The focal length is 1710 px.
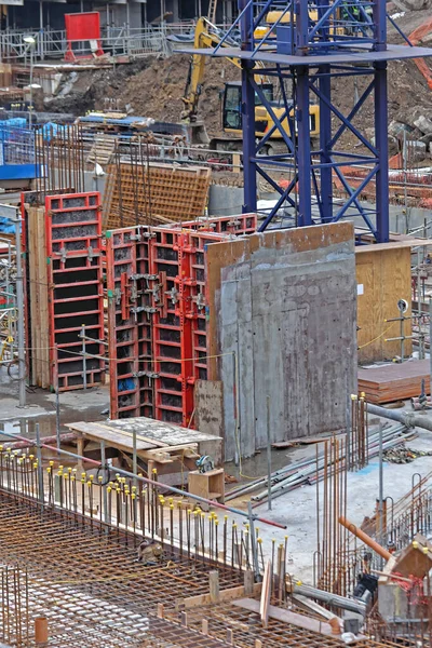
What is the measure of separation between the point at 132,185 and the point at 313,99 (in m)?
19.3

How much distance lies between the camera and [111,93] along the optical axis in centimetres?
7544

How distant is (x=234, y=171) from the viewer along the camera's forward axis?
168 ft

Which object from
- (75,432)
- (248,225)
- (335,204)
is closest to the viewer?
(75,432)

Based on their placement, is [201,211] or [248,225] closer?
[248,225]

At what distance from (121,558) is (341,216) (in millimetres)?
13366

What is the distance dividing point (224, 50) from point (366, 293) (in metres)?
5.89

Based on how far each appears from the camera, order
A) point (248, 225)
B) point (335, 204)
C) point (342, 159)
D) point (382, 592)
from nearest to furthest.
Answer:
point (382, 592), point (248, 225), point (335, 204), point (342, 159)

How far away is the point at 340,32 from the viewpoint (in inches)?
2146

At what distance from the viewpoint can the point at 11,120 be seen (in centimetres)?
5138

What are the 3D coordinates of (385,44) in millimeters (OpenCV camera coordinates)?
(3198, -5283, 32406)

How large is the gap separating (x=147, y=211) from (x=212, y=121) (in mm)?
36917

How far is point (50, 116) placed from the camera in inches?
2510

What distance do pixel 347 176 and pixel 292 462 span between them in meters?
22.6

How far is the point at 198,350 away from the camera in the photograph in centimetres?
2692

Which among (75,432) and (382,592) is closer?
(382,592)

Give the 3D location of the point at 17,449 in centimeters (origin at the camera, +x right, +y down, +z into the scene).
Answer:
(-299, 190, 2583)

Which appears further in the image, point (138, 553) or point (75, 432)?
point (75, 432)

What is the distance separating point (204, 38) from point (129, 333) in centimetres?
2703

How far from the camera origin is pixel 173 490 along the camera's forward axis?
21938 mm

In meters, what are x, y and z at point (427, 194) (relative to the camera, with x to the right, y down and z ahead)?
(5.37, -3.28, 43.56)

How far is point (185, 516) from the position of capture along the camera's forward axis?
76.5 feet

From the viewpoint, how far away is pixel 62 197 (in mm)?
29688
